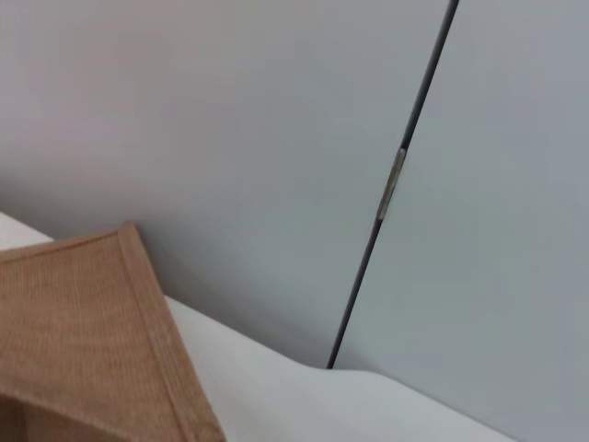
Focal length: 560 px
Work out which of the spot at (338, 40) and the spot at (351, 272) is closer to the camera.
The spot at (338, 40).
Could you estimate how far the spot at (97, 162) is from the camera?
14.9 in.
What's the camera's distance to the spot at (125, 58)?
12.8 in.
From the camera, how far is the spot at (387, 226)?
12.3 in.
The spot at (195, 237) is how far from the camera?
14.8 in.
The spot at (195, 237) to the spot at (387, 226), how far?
5.3 in.
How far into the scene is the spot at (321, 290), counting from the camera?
14.0 in.
